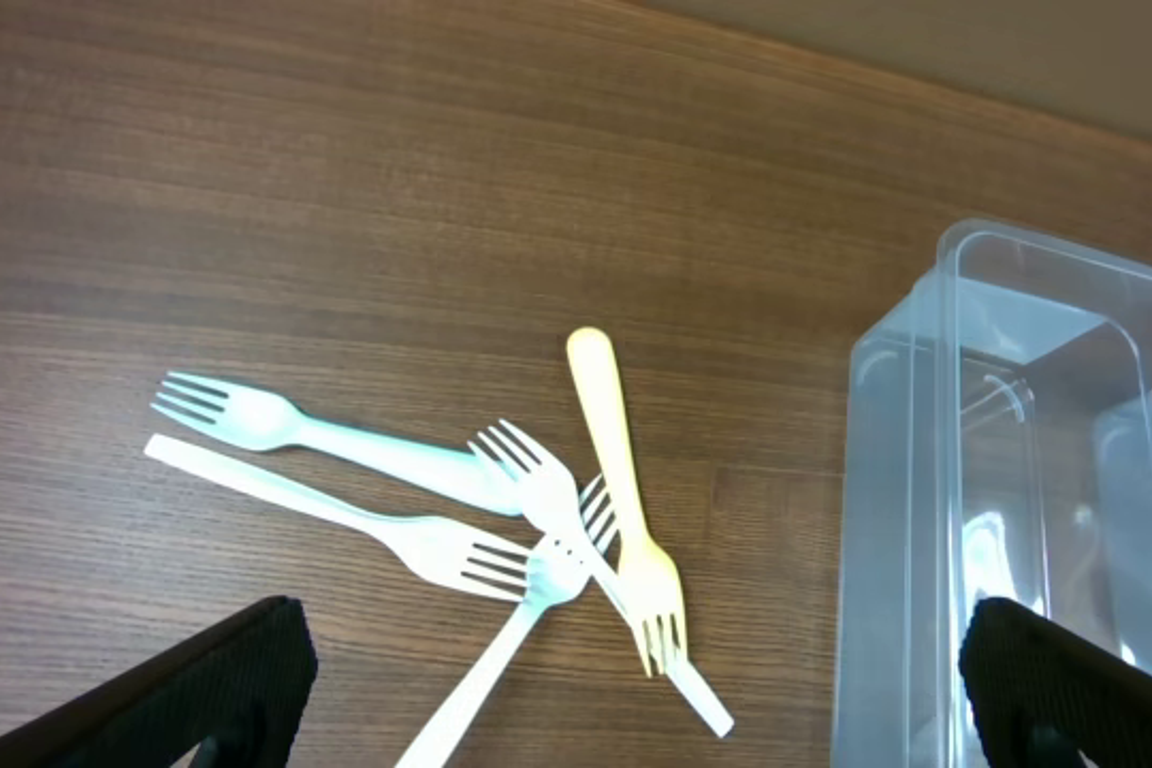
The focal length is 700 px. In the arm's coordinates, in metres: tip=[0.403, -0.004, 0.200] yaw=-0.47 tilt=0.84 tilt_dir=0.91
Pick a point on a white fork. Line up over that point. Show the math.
White fork: at (455, 555)
Going straight down, the gripper lands at: (535, 640)
Gap right in the picture: about -0.035 m
Gap up in the picture: about 0.034 m
Picture right, in the arm's axes = (cos(yaw), sin(yaw)) = (cos(-0.47), sin(-0.47)) = (0.892, -0.453)
Picture up, in the arm's axes = (-sin(yaw), cos(yaw)) = (0.453, 0.892)
Move = gap right * picture right + gap up * picture up = -0.035 * (0.892, -0.453) + 0.034 * (0.453, 0.892) = (-0.016, 0.046) m
Target = tip + move = (0.403, -0.004) + (-0.016, 0.046) = (0.387, 0.042) m
Distance to move = sqrt((-0.016)^2 + 0.046^2) = 0.049 m
Lined up before the move (within 0.02 m)? 0.049 >= 0.02, so no
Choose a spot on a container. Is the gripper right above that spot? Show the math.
Container: at (1048, 489)
Going straight down, the gripper lands at: (535, 640)
Gap right in the picture: about 0.268 m
Gap up in the picture: about 0.079 m
Picture right, in the arm's axes = (cos(yaw), sin(yaw)) = (cos(-0.47), sin(-0.47)) = (0.892, -0.453)
Picture up, in the arm's axes = (-sin(yaw), cos(yaw)) = (0.453, 0.892)
Move = gap right * picture right + gap up * picture up = 0.268 * (0.892, -0.453) + 0.079 * (0.453, 0.892) = (0.275, -0.051) m
Target = tip + move = (0.403, -0.004) + (0.275, -0.051) = (0.678, -0.055) m
Distance to move = sqrt(0.275^2 + (-0.051)^2) = 0.280 m
Lined up (within 0.02 m)? 0.280 >= 0.02, so no
